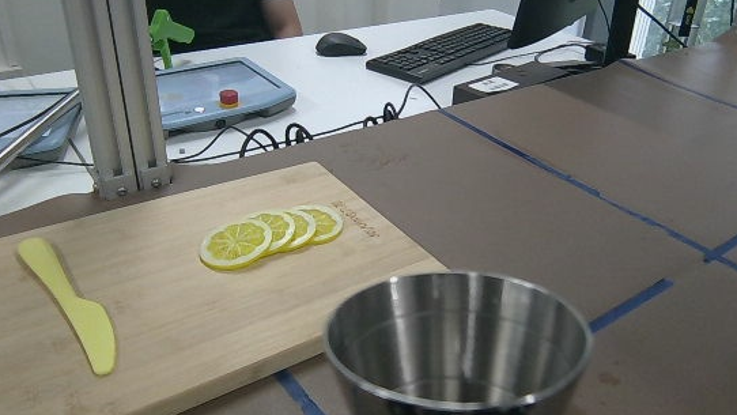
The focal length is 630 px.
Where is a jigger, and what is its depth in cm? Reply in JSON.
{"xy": [460, 366], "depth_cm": 14.7}
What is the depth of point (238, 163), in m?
0.678
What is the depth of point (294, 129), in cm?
83.5
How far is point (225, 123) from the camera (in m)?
0.991
